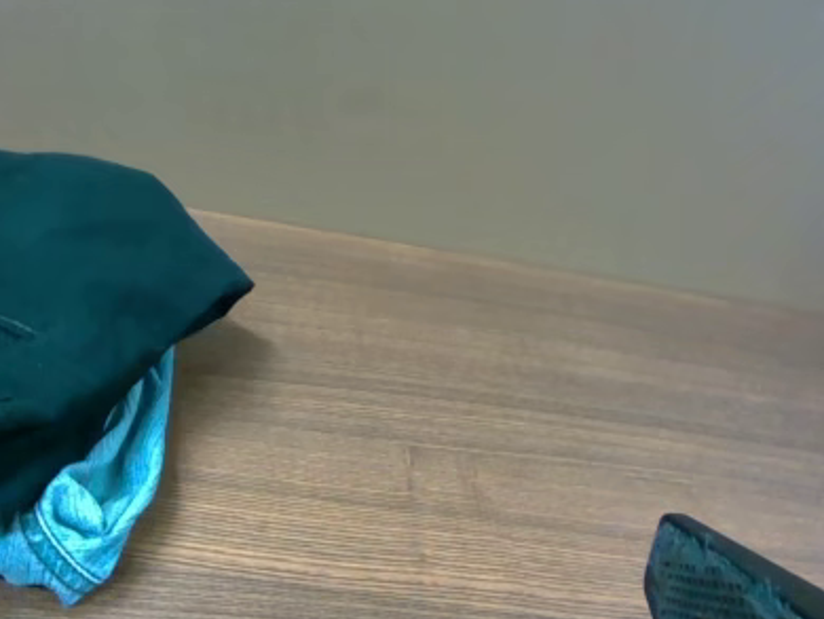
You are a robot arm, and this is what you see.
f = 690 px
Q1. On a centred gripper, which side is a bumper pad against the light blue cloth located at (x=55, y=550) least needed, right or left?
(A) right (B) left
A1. (A)

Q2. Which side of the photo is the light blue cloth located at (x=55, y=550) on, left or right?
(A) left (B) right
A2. (A)

